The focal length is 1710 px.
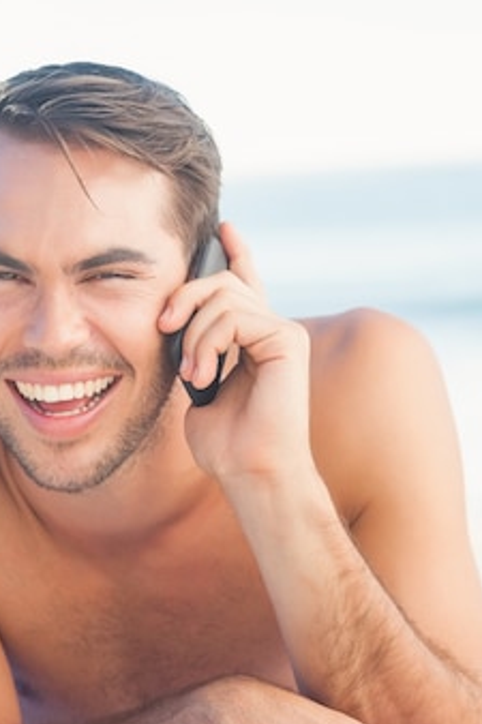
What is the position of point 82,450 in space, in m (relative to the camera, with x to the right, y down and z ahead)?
(-0.29, 0.16, 3.11)

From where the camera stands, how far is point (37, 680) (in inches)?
139

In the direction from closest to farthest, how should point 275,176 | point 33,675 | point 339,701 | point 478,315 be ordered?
point 339,701, point 33,675, point 478,315, point 275,176

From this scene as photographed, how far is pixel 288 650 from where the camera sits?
3166 mm

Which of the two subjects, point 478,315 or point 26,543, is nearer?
point 26,543

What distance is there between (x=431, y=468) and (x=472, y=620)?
0.98ft

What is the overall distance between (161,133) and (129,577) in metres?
0.91

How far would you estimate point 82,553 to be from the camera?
3437 millimetres

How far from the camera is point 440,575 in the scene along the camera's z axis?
318 centimetres

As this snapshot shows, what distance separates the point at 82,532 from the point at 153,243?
0.66 metres

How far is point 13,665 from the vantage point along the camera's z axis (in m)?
3.54

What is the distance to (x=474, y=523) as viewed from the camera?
7.93 meters

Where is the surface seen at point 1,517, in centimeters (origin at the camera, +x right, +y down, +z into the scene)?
(-48, 31, 340)

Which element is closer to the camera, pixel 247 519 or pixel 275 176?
pixel 247 519

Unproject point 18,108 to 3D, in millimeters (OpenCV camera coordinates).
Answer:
(-411, -468, 3134)

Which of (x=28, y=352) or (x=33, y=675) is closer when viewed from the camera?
(x=28, y=352)

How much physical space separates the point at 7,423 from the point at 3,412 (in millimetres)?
22

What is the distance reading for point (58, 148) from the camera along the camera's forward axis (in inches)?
121

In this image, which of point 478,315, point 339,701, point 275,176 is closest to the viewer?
point 339,701

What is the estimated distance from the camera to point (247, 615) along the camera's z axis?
3.46 metres

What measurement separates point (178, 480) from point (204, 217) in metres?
0.54

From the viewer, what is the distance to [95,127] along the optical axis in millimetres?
3084

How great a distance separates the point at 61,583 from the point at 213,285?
74cm
